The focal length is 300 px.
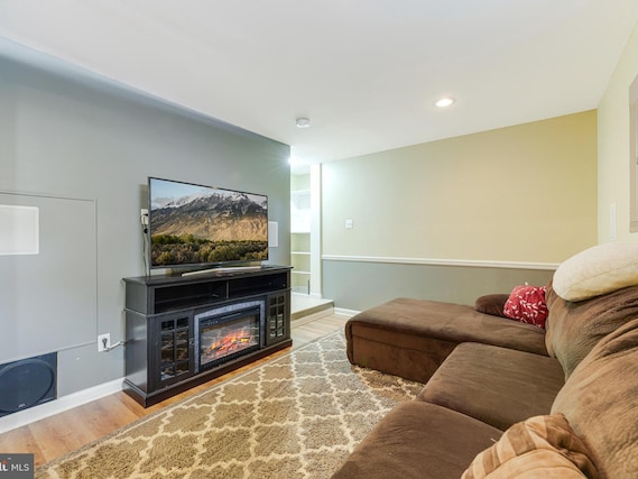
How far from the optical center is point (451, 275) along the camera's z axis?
3.47 m

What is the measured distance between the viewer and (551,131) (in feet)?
9.60

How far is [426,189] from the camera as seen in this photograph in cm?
364

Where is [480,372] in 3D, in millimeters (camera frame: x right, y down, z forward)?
(787, 651, 1456)

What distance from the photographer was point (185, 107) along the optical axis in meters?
2.57

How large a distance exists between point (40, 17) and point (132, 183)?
3.44 feet

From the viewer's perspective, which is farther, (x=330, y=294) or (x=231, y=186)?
(x=330, y=294)

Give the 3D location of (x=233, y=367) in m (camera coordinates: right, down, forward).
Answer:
(-0.73, 1.09, 2.51)

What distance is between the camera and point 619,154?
208cm

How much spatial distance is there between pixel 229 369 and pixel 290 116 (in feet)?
7.64

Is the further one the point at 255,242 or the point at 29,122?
the point at 255,242

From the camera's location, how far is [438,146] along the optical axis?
3.54m

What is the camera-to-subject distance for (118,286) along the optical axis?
221 centimetres

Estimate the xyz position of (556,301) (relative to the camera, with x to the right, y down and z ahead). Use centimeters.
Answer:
(133, 34, 167)

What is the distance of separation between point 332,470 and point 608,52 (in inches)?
115

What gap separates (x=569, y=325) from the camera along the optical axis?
130cm

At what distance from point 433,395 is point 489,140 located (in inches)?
117

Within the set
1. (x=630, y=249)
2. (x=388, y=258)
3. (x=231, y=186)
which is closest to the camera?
(x=630, y=249)

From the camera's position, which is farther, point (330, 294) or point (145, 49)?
point (330, 294)

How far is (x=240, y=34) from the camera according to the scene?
168cm

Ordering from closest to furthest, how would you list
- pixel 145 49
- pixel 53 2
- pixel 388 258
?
pixel 53 2
pixel 145 49
pixel 388 258

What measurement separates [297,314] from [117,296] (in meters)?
2.05

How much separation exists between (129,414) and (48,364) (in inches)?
24.1
